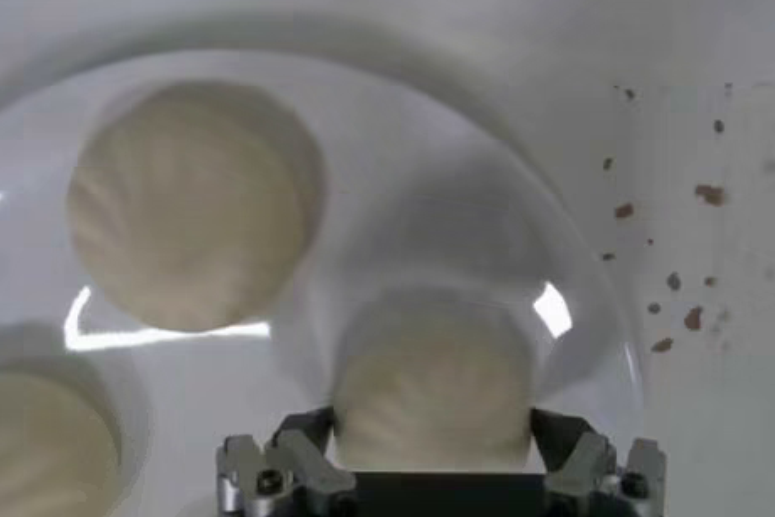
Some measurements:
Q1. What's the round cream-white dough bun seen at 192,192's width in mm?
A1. 86 millimetres

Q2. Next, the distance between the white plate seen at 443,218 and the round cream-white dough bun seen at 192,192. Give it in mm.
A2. 94 millimetres

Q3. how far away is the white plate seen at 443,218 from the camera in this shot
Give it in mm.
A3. 220 millimetres

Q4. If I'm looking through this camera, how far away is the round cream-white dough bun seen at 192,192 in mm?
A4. 195 millimetres

